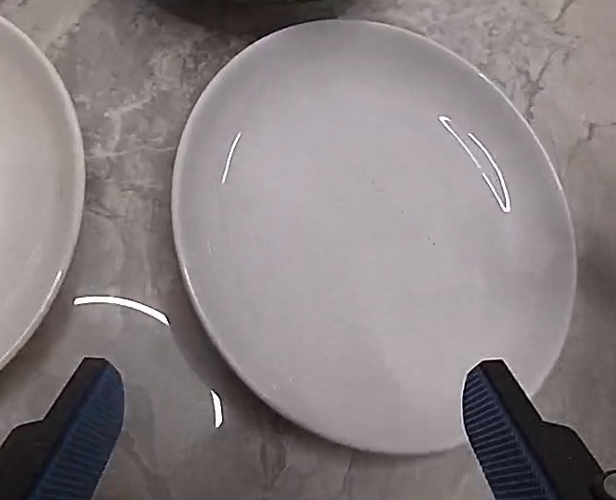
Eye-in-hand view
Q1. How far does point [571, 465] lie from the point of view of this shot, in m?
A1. 0.087 metres, roughly.

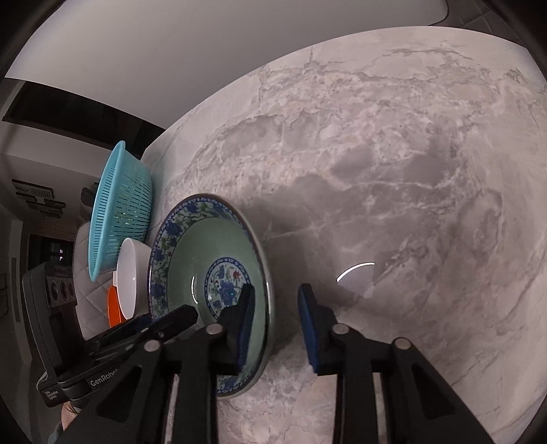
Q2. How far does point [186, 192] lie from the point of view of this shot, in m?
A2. 0.248 metres, roughly.

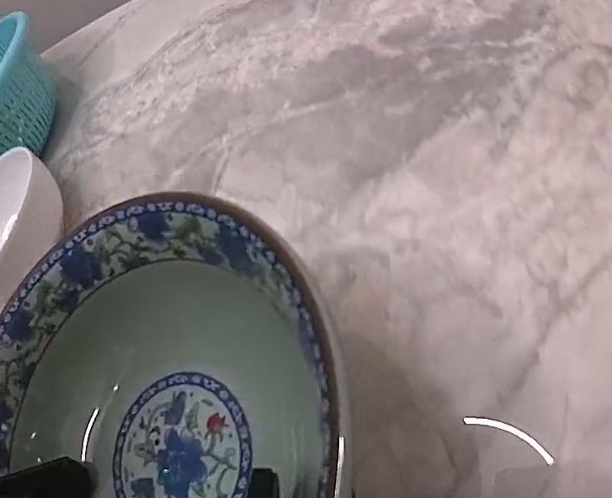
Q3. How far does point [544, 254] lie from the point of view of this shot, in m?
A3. 0.183 metres, roughly.

